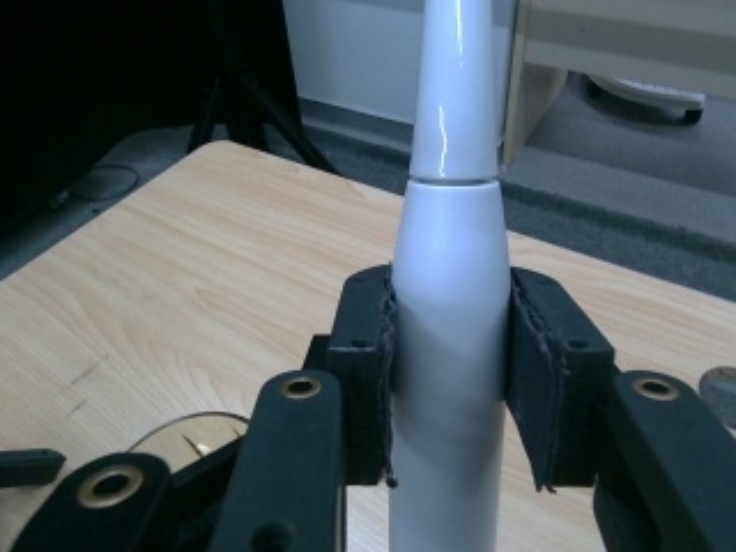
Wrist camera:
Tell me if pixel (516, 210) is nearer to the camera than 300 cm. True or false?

true

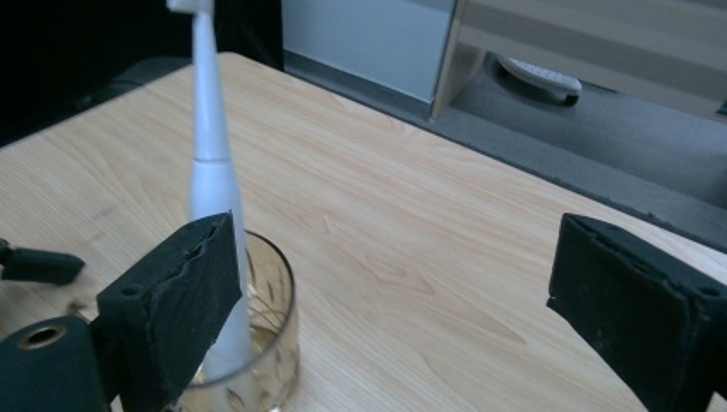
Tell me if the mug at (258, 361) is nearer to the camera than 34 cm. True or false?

true

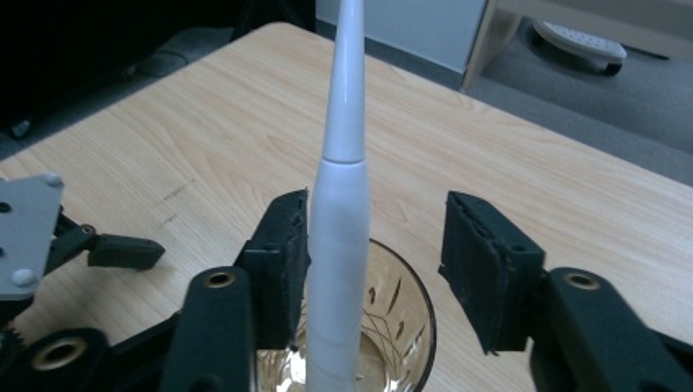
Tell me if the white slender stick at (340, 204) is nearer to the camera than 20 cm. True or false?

true

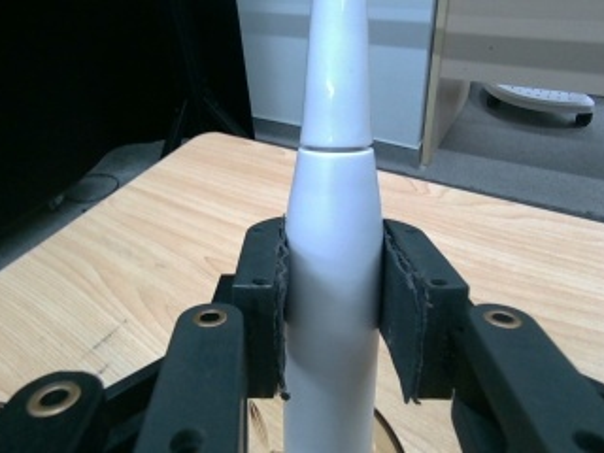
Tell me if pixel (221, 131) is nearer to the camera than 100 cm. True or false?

false

